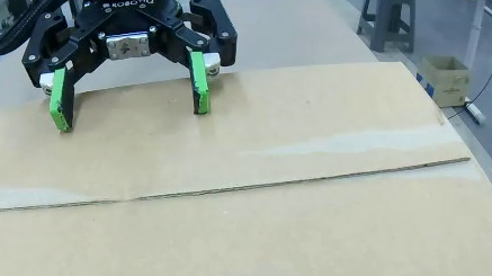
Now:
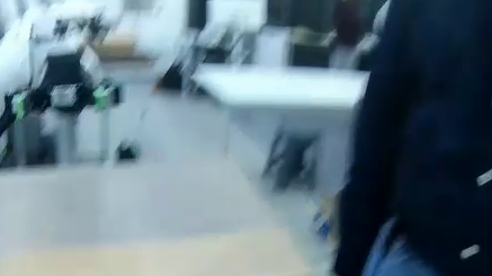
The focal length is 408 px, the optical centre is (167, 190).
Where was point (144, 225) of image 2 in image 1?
hidden
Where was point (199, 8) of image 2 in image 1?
out of view
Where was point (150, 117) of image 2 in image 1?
out of view
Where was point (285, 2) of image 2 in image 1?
out of view
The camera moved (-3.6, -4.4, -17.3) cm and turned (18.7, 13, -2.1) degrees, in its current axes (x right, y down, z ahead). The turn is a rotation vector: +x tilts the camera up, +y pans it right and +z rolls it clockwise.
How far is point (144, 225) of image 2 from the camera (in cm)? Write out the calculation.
Same point in image 1: hidden, so can't triangulate
Depth ≈ 70.8 cm
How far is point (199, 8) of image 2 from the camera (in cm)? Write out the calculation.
Same point in image 1: out of view, so can't triangulate
Depth ≈ 493.8 cm
